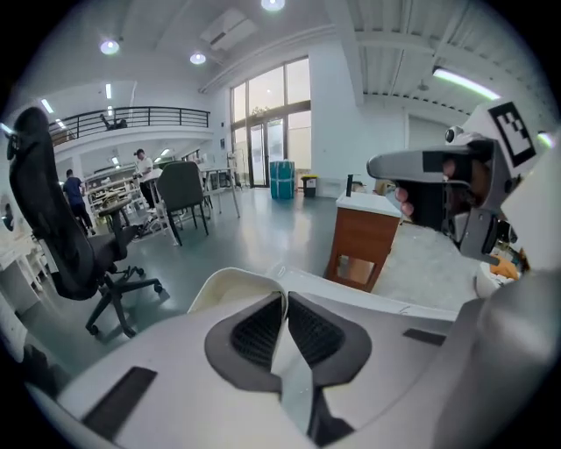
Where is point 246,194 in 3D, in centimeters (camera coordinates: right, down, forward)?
(-107.4, -95.0, 389.8)

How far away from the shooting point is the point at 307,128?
3.262 meters

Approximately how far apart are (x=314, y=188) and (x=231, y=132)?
4.078m

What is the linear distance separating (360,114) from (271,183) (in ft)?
9.128

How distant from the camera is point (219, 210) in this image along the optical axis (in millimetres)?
2301

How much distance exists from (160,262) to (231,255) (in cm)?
72.5

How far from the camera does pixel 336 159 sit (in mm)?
3017

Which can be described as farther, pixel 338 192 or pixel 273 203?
pixel 338 192

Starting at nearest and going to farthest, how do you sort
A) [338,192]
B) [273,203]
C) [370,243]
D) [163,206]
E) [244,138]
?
[370,243] → [163,206] → [273,203] → [338,192] → [244,138]

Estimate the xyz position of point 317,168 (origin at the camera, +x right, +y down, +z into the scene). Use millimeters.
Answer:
(956, -1521, 3332)

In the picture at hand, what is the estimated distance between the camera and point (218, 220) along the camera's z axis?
1.968 meters

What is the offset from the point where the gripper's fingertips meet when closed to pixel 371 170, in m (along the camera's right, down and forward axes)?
(0.089, -0.113, 0.012)

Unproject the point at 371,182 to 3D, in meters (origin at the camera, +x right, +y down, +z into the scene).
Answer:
(2.177, -1.042, 2.804)

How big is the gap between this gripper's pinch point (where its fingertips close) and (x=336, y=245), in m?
0.954

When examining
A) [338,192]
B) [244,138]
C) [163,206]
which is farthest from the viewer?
[244,138]

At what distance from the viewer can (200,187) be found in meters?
1.180

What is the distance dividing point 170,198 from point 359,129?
3.799m

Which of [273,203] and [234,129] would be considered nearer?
[273,203]

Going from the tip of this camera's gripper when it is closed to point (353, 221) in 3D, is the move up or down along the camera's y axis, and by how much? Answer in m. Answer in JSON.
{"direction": "up", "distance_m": 0.079}

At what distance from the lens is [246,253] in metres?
1.201

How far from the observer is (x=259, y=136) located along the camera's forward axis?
4.081 metres

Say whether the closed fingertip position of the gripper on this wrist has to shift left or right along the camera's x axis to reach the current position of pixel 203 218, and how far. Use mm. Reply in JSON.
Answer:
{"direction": "left", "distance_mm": 916}

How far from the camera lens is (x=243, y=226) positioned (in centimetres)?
175.1

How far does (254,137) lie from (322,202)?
136.36 inches

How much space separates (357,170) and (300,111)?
7.714 feet

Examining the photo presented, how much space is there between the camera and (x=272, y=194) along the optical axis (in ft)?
10.795

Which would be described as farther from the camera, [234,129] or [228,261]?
[234,129]
